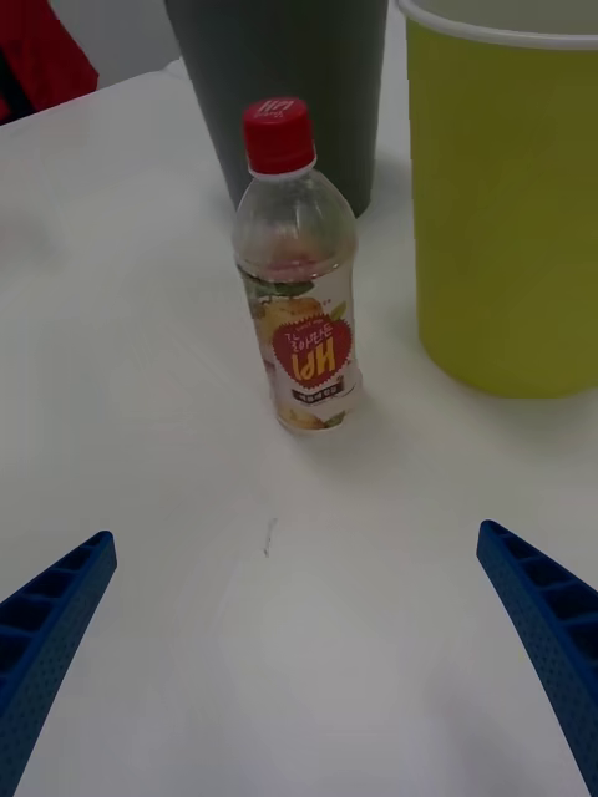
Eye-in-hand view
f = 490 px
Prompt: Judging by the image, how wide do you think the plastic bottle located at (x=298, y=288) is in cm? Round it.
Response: My estimate is 6 cm.

